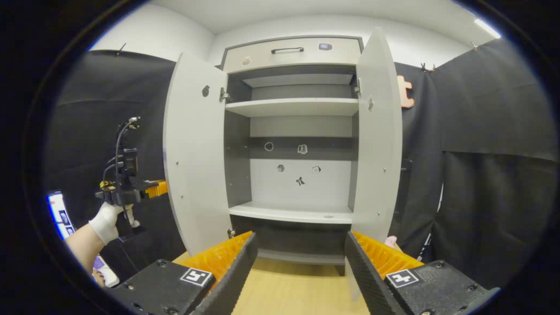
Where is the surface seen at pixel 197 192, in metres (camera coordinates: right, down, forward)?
(-0.246, 0.111, 0.458)

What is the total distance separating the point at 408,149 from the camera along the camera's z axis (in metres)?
0.93

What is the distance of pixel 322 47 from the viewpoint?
50.3 cm

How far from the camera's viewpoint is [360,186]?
479 millimetres

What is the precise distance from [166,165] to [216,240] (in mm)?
349

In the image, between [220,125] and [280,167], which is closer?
[220,125]

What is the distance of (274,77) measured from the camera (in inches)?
26.94

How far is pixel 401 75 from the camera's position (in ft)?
3.01

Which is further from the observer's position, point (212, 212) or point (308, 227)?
point (308, 227)

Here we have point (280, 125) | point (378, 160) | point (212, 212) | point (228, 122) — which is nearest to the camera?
point (378, 160)

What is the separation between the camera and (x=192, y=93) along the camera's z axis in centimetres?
42.7

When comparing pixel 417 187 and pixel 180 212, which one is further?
pixel 417 187

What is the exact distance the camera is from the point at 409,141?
0.93m

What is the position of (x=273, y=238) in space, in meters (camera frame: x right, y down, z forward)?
(-0.043, 0.462, 0.781)

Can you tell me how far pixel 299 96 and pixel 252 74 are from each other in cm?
29.5

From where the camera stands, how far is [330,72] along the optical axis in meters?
0.59

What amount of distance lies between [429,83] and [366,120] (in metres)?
1.16

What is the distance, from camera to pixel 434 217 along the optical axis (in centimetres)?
84.9

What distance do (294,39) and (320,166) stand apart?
694 mm

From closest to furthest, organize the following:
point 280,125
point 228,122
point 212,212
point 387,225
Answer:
point 387,225
point 212,212
point 228,122
point 280,125

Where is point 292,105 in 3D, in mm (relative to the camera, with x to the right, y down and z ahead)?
(43, -214, 600)

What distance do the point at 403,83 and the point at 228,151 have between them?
4.160 ft

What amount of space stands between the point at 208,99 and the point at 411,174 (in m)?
1.26
